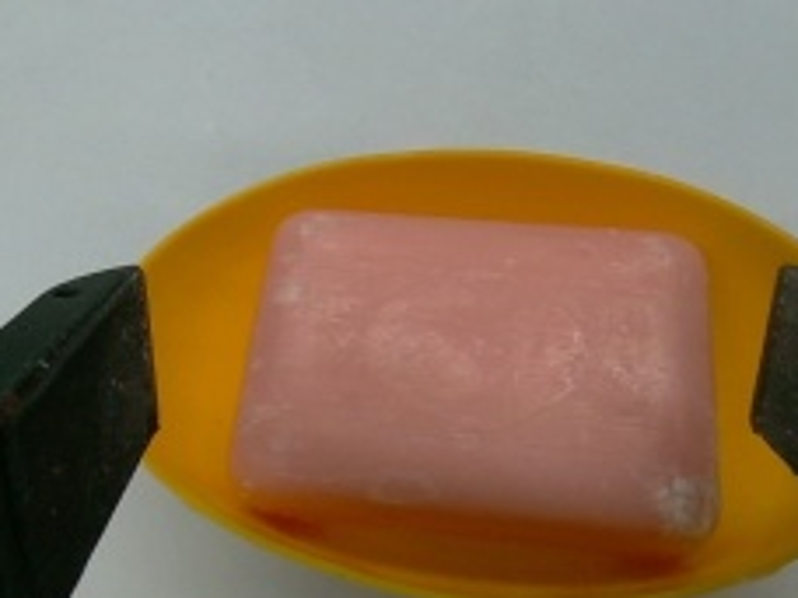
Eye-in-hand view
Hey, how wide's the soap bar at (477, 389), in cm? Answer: 5.1 cm.
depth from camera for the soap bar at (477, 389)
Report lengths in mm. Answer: 119 mm.
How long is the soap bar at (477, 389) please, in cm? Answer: 7.3 cm.
